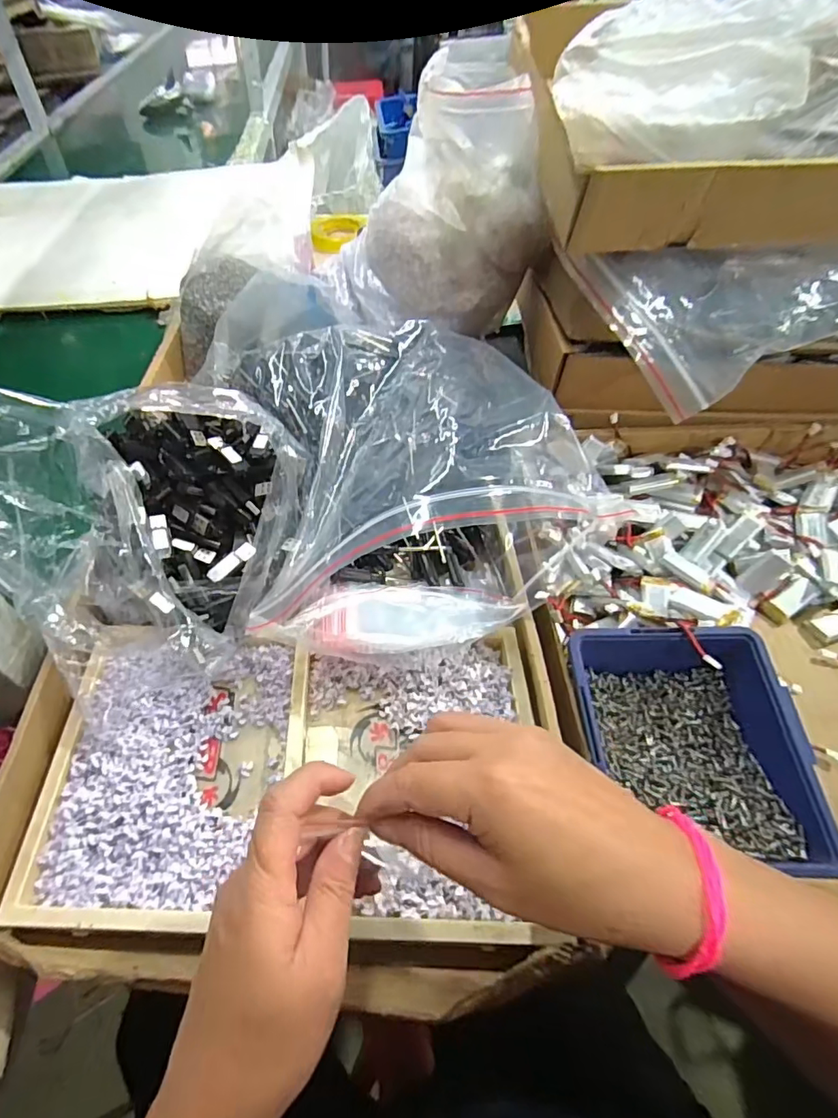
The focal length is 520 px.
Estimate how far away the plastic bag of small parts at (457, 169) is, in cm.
53.7
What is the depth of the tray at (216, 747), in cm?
35.1
